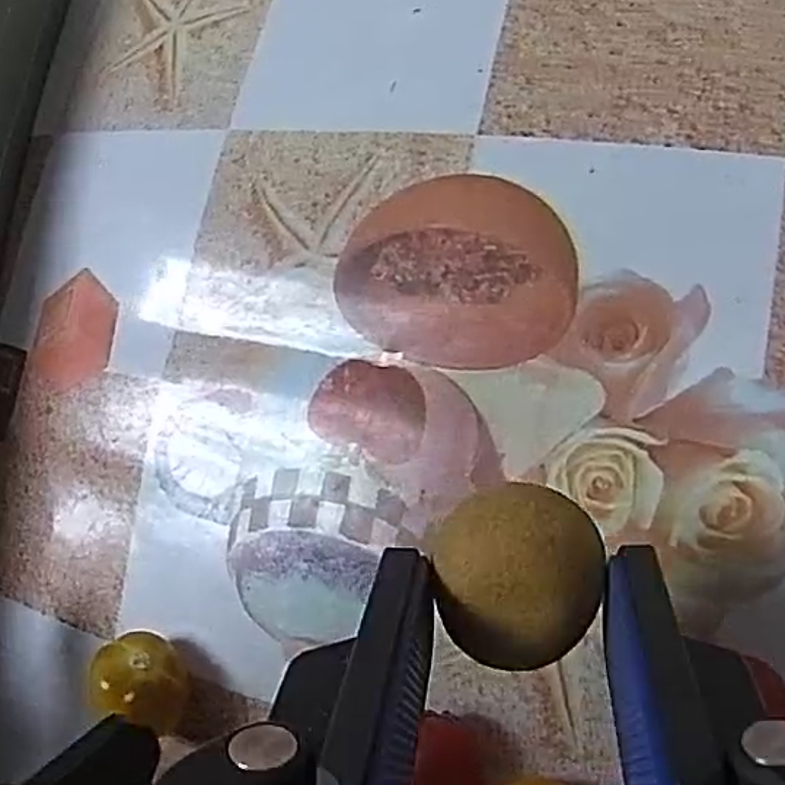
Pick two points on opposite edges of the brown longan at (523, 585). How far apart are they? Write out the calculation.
Physical size ≈ 2.5 cm
Opposite edges: (487, 488), (552, 662)
Apparent size = √((552 - 487)² + (662 - 488)²) = 186 px
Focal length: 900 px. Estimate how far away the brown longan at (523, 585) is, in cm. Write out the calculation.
Depth = focal length × physical size / apparent size = 900 × 2.5 / 186 = 12.1 cm
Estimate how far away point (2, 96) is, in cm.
22.1
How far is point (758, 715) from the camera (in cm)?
8.7
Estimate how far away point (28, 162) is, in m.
0.232
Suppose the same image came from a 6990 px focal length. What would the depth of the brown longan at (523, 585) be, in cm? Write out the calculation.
Depth = focal length × physical size / apparent size = 6990 × 2.5 / 186 = 94.0 cm
